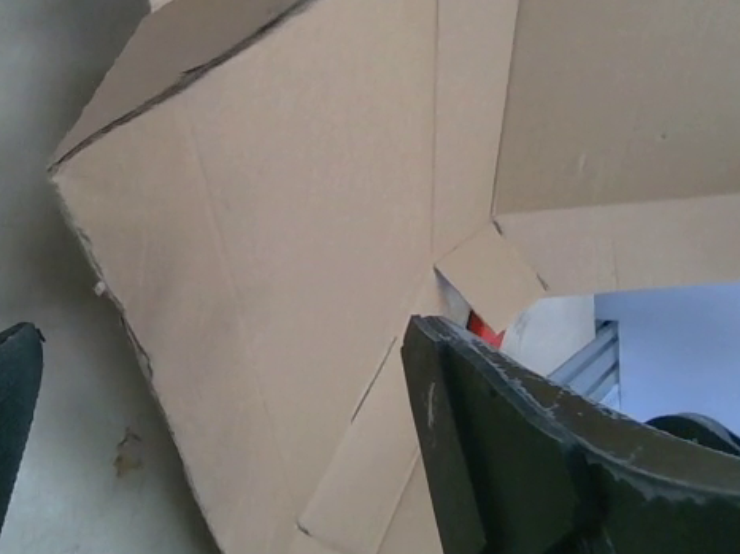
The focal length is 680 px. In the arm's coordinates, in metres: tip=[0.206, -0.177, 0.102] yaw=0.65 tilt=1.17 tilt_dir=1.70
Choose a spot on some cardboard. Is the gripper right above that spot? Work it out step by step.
Cardboard: at (523, 67)
Going straight down, the gripper lands at: (5, 308)
Gap right in the image ≈ 0.276 m
Gap up in the image ≈ 0.130 m
Image right, in the arm's axes = (cos(yaw), sin(yaw)) = (cos(0.65), sin(0.65)) = (0.796, 0.605)
Image up, in the arm's axes = (-sin(yaw), cos(yaw)) = (-0.605, 0.796)
Move = gap right × image right + gap up × image up = 0.276 × (0.796, 0.605) + 0.130 × (-0.605, 0.796) = (0.141, 0.270) m
Target = tip + move = (0.206, -0.177) + (0.141, 0.270) = (0.347, 0.093) m
Length of the move = √(0.141² + 0.270²) = 0.305 m
Lined up (within 0.02 m)? 0.305 ≥ 0.02, so no
